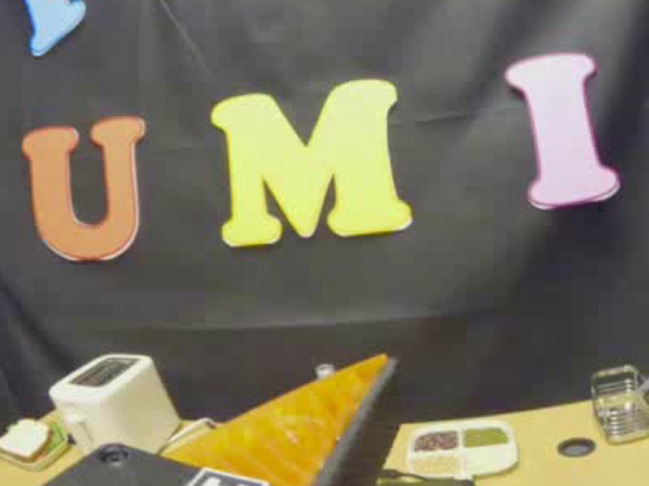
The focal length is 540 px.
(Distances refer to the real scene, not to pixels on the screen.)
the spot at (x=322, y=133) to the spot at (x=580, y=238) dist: 51.3 cm.
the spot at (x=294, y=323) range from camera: 97.6 cm.
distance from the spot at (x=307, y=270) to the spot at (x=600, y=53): 69.8 cm.
